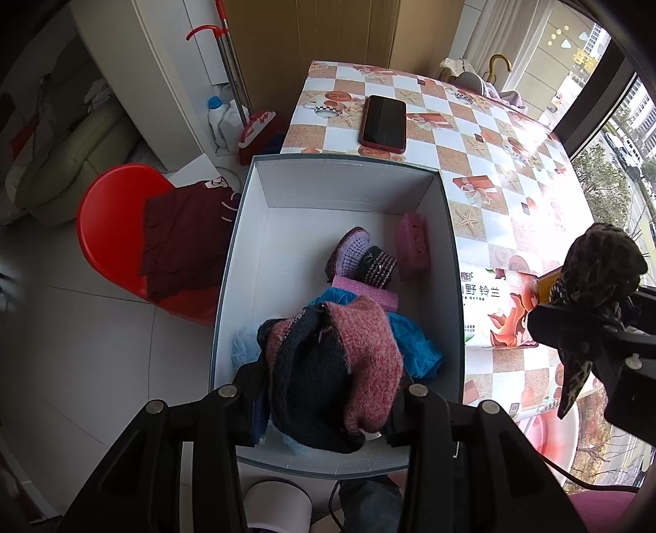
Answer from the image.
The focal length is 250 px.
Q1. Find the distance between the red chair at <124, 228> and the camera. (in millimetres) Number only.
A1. 484

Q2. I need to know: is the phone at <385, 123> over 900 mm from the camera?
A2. no

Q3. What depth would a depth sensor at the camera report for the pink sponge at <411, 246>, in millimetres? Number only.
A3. 267

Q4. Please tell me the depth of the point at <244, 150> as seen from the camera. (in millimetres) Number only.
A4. 824

